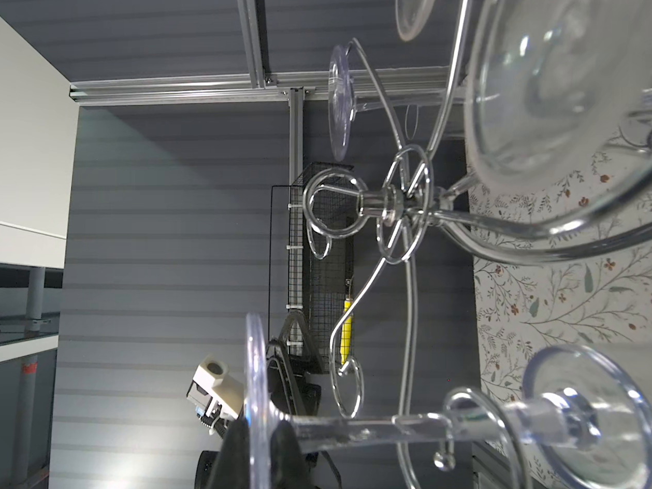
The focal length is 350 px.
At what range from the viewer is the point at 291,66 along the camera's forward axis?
0.798 m

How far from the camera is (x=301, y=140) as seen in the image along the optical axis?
2.716 feet

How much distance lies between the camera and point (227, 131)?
2.713 ft

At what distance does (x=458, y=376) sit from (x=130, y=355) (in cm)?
73.2

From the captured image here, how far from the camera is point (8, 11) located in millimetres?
547

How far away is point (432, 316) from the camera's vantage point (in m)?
0.831

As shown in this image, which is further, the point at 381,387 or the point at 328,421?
the point at 381,387

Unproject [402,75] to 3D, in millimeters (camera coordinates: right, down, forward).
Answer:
(170, -371, 859)

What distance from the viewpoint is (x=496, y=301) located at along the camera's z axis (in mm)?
713

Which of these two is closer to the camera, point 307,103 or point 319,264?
point 319,264

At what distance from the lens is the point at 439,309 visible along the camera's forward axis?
0.834 meters

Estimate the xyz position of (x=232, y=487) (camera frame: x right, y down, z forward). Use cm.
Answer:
(-1.9, 4.5, 6.6)

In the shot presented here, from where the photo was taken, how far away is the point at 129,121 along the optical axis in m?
0.805

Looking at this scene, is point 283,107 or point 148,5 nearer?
point 148,5

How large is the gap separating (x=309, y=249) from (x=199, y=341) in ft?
1.051

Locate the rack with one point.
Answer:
(395, 203)

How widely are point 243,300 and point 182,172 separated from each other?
1.074ft

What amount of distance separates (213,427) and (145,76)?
773mm
